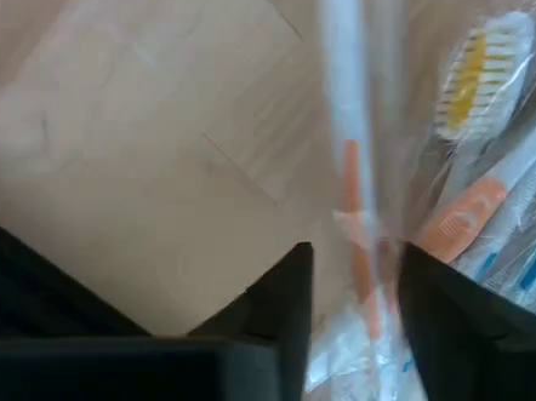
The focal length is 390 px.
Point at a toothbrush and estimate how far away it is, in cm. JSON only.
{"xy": [479, 93], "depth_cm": 9.4}
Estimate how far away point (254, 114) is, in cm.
11.2
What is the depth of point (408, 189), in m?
0.108
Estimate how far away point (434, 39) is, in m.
0.094
